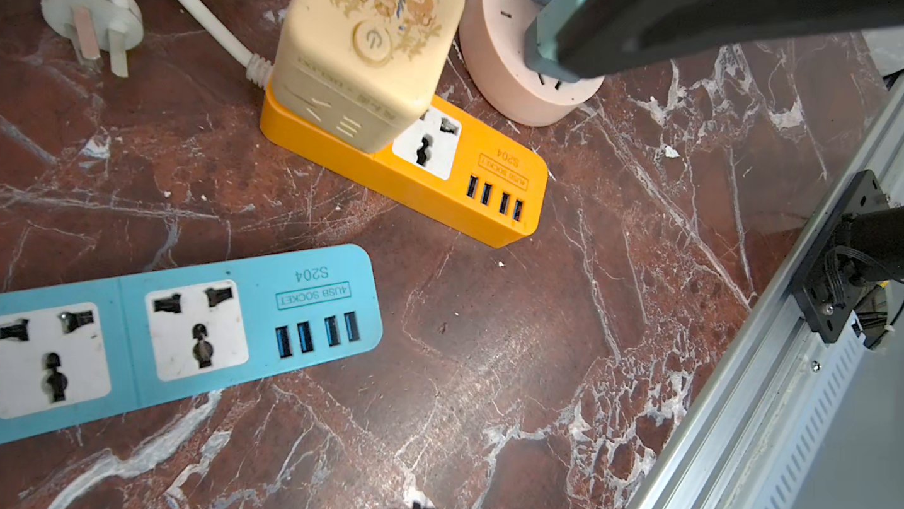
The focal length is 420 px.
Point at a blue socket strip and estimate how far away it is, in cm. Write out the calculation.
Position in the image: (150, 342)
Opposite edges: (141, 274), (162, 403)
Apparent size = √((162 - 141)² + (403 - 274)²) = 131 px
True size ≈ 4.8 cm
Depth = focal length · true size / apparent size = 420 · 4.8 / 131 = 15.4 cm
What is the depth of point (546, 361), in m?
0.276
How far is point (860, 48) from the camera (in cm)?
49.9
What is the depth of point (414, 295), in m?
0.245
